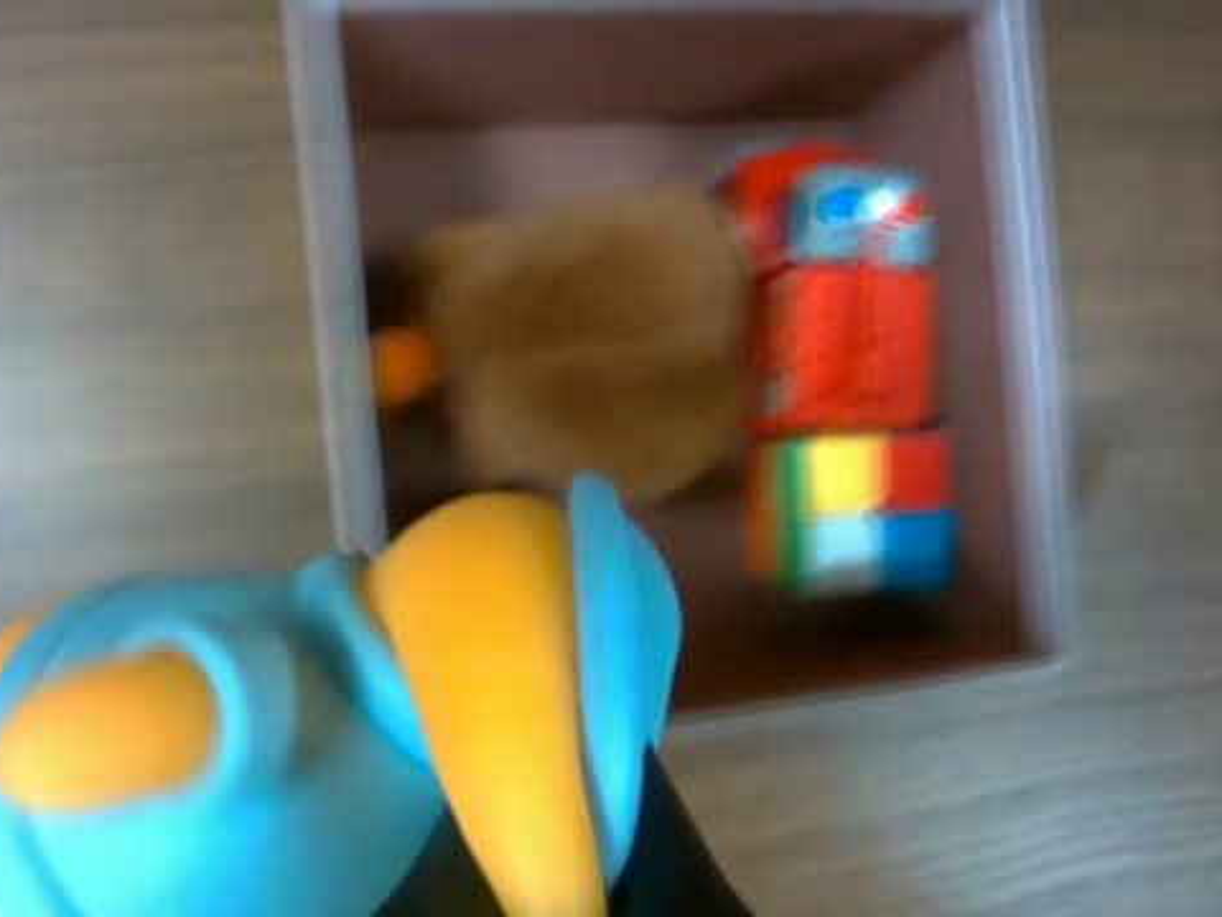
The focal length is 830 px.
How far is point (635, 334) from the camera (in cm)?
22.1
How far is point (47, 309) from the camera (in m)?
0.268
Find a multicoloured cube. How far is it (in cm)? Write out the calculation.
Position in the image: (854, 487)
Endpoints: (854, 434), (854, 592)
Apparent size = 592 - 434 = 158 px
Actual size ≈ 5.2 cm
Depth = focal length * actual size / apparent size = 830 * 5.2 / 158 = 27.3 cm
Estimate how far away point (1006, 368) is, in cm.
23.9
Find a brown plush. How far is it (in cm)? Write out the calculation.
Position in the image: (581, 296)
Endpoints: (446, 382), (741, 325)
Apparent size = sqrt((741 - 446)^2 + (382 - 325)^2) = 300 px
Actual size ≈ 8.6 cm
Depth = focal length * actual size / apparent size = 830 * 8.6 / 300 = 23.8 cm
